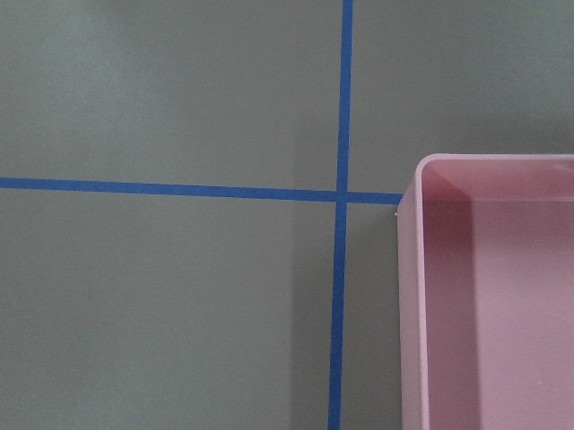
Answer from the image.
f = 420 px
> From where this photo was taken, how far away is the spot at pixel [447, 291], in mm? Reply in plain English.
The camera is separated from the spot at pixel [447, 291] by 360 millimetres.
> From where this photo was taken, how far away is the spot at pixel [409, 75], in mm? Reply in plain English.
The camera is separated from the spot at pixel [409, 75] by 394 millimetres.
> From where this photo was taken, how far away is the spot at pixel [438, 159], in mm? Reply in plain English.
The camera is separated from the spot at pixel [438, 159] by 274 millimetres.
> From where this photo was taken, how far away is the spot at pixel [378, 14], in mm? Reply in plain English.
The camera is separated from the spot at pixel [378, 14] by 405 millimetres.
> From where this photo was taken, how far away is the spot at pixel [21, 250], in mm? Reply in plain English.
The camera is separated from the spot at pixel [21, 250] by 383 millimetres.
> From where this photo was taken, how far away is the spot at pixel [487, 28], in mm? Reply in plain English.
The camera is separated from the spot at pixel [487, 28] by 399 millimetres.
